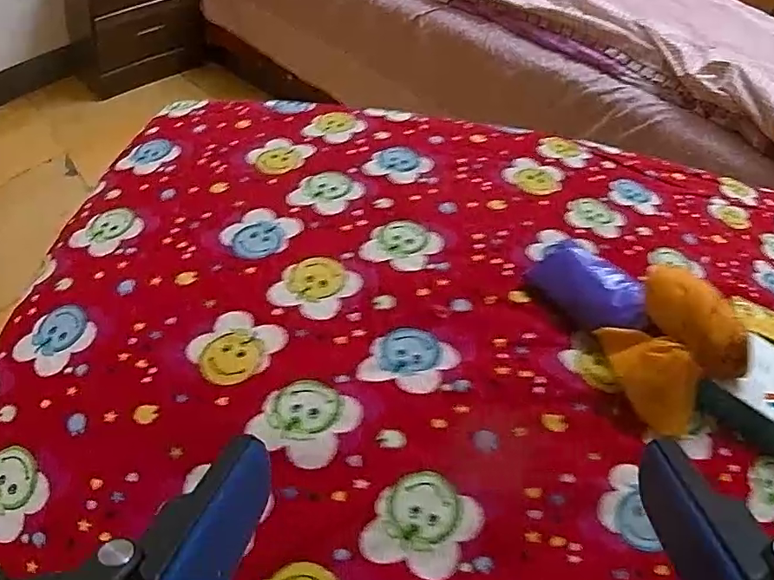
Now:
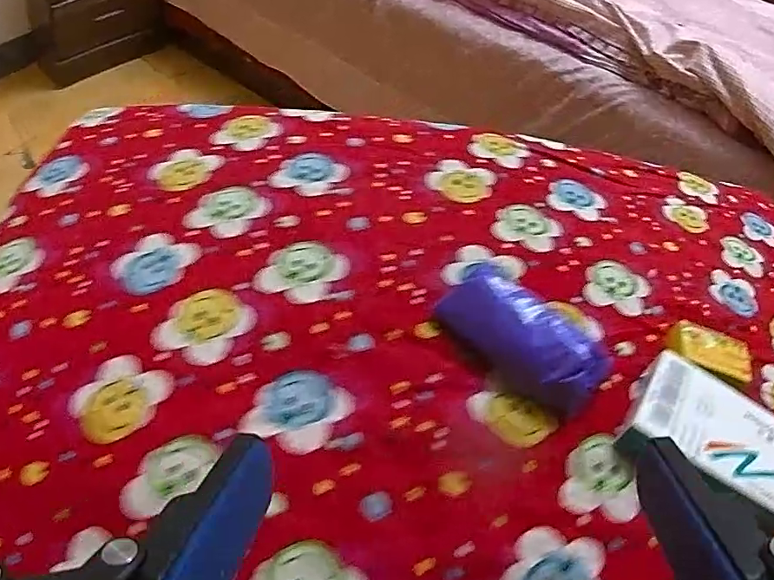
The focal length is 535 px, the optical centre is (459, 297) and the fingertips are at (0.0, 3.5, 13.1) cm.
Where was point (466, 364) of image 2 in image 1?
[555, 325]
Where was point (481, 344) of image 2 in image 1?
[568, 308]
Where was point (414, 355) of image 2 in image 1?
[509, 316]
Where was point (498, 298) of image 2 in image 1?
[583, 266]
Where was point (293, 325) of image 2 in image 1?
[399, 289]
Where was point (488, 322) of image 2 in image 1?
[575, 287]
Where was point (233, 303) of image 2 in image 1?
[341, 269]
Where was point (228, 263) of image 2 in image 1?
[332, 236]
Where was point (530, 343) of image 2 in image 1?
[612, 305]
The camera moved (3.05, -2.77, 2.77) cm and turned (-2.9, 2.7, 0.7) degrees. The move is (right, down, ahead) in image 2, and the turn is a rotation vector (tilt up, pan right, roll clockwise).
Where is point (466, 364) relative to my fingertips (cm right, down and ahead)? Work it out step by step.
Same point in image 1: (555, 325)
Lens distortion: small
Without the rotation = (555, 325) rotated by (2.9, -2.7, -0.7) degrees = (529, 297)
Shift in y = 297 - 364 = -67 px
Pixels from centre = 297 - 297 = 0 px
Depth = (focal length * move down - pixels from centre * move ahead) / shift = (535 * (-2.77) - 0 * 2.77) / (-67) = (-1481.95 - 0) / (-67) = -1481.95 / (-67) = 22.1 cm
Right of the camera = (x - centre x) * depth / focal length = (466 - 459) * 22.1 / 535 = 0.3 cm
Down from the camera = (y - centre y) * depth / focal length = (364 - 297) * 22.1 / 535 = 2.8 cm
From the fingertips = (right, down, depth) - fingertips = (0.3, 2.8, 22.1) - (0.0, 3.5, 13.1) = (0.3, -0.7, 9.0) cm
Is that point where the fingertips would close? no
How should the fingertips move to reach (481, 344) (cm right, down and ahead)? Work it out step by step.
Same point in image 1: (568, 308)
Lens distortion: small
Without the rotation = (568, 308) rotated by (2.9, -2.7, -0.7) degrees = (542, 280)
Shift in y = 280 - 344 = -64 px
Pixels from centre = 280 - 297 = -17 px
Depth = (focal length * move down - pixels from centre * move ahead) / shift = (535 * (-2.77) - (-17) * 2.77) / (-64) = (-1481.95 - (-47.09)) / (-64) = -1434.86 / (-64) = 22.4 cm
Right of the camera = (x - centre x) * depth / focal length = (481 - 459) * 22.4 / 535 = 0.9 cm
Down from the camera = (y - centre y) * depth / focal length = (344 - 297) * 22.4 / 535 = 2.0 cm
From the fingertips = (right, down, depth) - fingertips = (0.9, 2.0, 22.4) - (0.0, 3.5, 13.1) = (0.9, -1.5, 9.3) cm
Is that point where the fingertips would close? no
